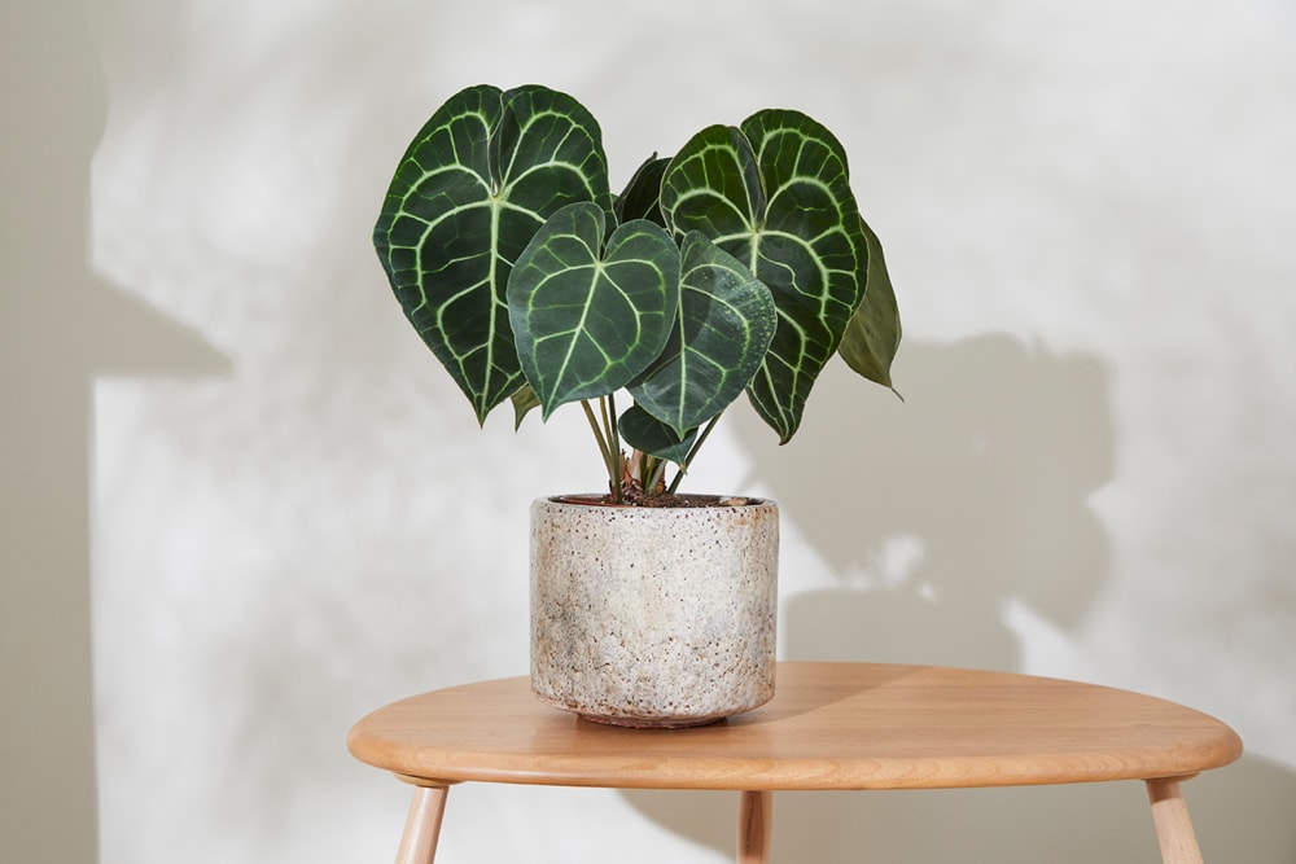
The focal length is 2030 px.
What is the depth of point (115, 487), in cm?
174.8
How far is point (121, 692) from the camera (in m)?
1.749
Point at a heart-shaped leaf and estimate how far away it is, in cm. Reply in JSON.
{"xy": [482, 220], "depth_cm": 120.5}
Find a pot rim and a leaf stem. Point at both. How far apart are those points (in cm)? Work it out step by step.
Pot rim: pixel (686, 495), depth ≈ 132.4 cm
Leaf stem: pixel (604, 450), depth ≈ 129.8 cm
Offset in the image plane ≈ 6.0 cm
Depth offset = 132.4 - 129.8 = 2.6 cm
Total distance = √(offset in the image plane² + depth offset²) = √(6.0² + 2.6²) = 6.5 cm
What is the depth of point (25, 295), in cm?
174.1
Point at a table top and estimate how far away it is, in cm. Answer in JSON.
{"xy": [808, 733], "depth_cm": 125.9}
